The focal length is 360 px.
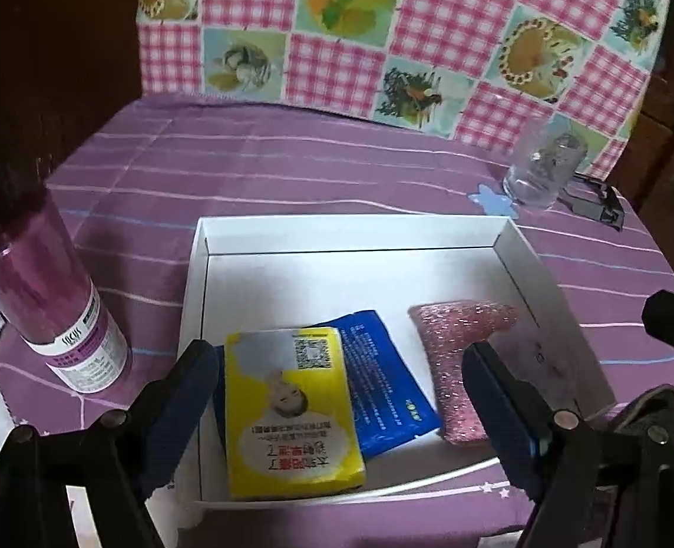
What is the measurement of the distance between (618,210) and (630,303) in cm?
15.0

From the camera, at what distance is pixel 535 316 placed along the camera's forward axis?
0.882ft

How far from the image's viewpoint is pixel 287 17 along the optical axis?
36.0 centimetres

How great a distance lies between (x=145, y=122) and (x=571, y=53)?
1.908ft

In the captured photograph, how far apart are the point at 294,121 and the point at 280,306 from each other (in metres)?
0.298

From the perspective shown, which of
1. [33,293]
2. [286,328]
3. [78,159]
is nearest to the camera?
[33,293]

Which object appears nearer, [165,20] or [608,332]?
[608,332]

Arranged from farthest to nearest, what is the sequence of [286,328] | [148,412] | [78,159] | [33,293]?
[78,159] → [286,328] → [33,293] → [148,412]

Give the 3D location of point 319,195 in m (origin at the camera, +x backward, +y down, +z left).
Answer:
(-0.353, -0.078, 0.018)

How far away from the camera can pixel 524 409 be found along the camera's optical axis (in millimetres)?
76

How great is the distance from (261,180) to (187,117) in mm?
196

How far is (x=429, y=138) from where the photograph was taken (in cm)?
46.2

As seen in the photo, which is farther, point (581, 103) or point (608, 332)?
point (581, 103)

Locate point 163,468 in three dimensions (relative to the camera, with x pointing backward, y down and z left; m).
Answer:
(-0.072, 0.049, 0.042)

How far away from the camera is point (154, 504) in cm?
15.4

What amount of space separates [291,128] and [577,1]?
0.404 metres

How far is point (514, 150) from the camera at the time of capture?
1.205 feet

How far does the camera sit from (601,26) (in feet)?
0.881

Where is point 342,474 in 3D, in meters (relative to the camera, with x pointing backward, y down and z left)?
(-0.161, 0.100, -0.003)

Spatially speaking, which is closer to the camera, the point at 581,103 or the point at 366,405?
the point at 366,405

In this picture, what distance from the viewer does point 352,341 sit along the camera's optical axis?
24.0 cm

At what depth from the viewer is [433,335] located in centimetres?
23.9

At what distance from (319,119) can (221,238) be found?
27.4 centimetres
